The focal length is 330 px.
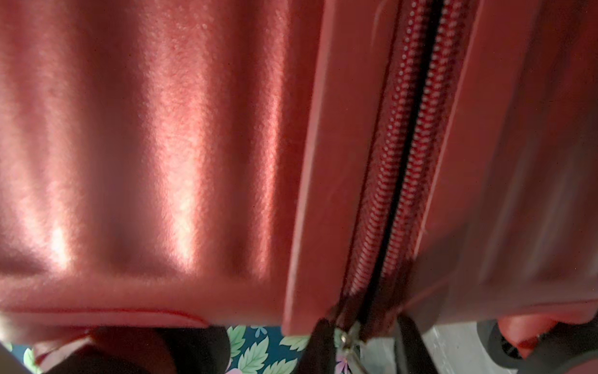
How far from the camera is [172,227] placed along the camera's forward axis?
0.307 feet

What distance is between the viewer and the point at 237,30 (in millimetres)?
68

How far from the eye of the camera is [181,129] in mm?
80

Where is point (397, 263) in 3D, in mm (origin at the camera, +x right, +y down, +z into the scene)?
(27, 19, 87)

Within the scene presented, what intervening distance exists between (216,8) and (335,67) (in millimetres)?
26

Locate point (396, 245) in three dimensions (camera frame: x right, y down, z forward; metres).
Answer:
(0.026, 0.014, 0.085)

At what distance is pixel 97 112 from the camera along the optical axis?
80mm

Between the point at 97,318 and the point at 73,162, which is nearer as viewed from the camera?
the point at 73,162

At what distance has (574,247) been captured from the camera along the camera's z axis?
92 millimetres

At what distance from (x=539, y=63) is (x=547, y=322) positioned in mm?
123

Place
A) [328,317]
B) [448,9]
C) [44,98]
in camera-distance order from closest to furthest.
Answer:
[448,9] < [44,98] < [328,317]

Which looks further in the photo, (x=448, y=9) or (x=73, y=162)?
(x=73, y=162)

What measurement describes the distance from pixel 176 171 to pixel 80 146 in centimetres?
2.1

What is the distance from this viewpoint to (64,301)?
4.23 inches

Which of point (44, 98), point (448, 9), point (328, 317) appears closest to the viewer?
point (448, 9)

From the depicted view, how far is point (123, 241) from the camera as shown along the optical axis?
9.8 centimetres

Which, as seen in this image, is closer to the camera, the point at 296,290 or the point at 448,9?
the point at 448,9

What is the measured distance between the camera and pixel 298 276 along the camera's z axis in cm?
9.4

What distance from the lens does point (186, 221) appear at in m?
0.092

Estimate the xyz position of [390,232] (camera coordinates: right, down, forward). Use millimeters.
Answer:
(25, 11, 84)

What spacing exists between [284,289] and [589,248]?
0.097m

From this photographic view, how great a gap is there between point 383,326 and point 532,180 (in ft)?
0.190

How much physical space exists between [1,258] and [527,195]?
14.0 cm
